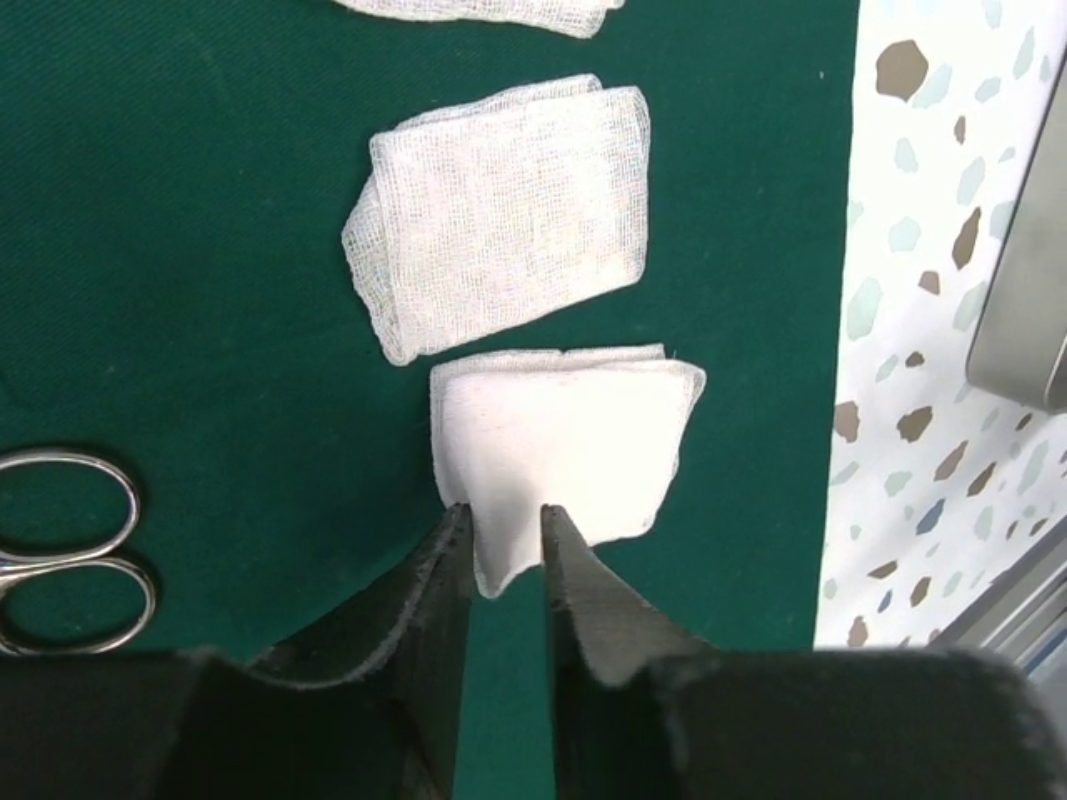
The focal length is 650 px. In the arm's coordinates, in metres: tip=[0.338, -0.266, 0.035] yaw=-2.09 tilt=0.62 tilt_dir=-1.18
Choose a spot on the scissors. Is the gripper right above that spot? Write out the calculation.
Scissors: pixel (20, 567)
Spot straight below the gripper: (487, 486)
Error right in the picture ≈ -0.096 m
Error up in the picture ≈ 0.000 m
Picture right, in the arm's axes = (cos(yaw), sin(yaw)) = (cos(-2.09), sin(-2.09)) = (-0.496, -0.868)
Picture up, in the arm's axes = (-sin(yaw), cos(yaw)) = (0.868, -0.496)
Move = error right * picture right + error up * picture up = -0.096 * (-0.496, -0.868) + 0.000 * (0.868, -0.496) = (0.048, 0.083) m
Goal = tip + move = (0.338, -0.266) + (0.048, 0.083) = (0.386, -0.183) m
Distance to move = sqrt(0.048^2 + 0.083^2) = 0.096 m
Lined up (within 0.02 m)? 0.096 >= 0.02, so no
